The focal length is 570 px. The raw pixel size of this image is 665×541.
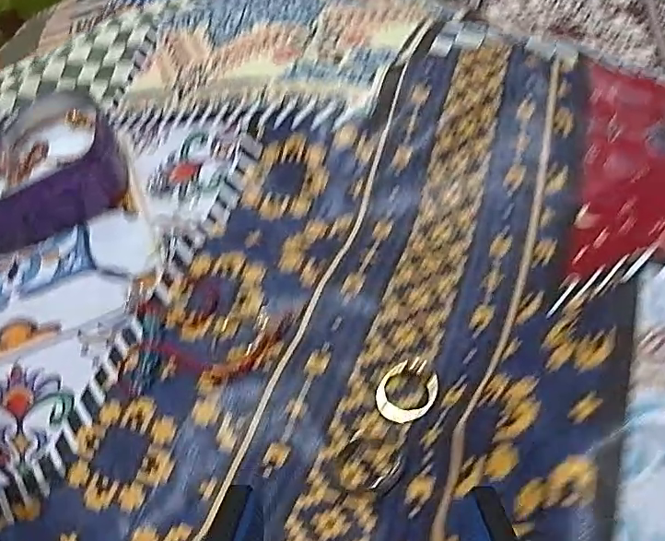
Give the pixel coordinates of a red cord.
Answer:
(239, 369)

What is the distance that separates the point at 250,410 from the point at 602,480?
0.11 meters

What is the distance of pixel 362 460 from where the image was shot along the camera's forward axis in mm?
170

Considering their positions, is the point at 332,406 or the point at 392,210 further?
the point at 392,210

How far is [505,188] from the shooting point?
0.23 m

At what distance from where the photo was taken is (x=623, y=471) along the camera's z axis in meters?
0.11

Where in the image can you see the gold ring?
[408, 392]

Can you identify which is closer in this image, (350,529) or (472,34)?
(350,529)

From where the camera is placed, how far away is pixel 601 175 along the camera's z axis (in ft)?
0.73

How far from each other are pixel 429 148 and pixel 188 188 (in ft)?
0.38

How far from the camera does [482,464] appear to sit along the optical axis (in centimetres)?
14.2

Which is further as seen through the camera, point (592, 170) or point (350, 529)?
point (592, 170)

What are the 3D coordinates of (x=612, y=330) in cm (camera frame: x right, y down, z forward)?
(7.7, 1.4, 14.3)

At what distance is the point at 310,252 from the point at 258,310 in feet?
0.12

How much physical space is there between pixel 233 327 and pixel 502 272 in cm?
10.3

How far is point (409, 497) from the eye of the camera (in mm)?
154

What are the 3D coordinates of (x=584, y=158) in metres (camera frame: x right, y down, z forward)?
(0.109, -0.052, 0.229)

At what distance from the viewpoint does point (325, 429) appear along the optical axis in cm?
17.8

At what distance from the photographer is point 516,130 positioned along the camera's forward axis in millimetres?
242
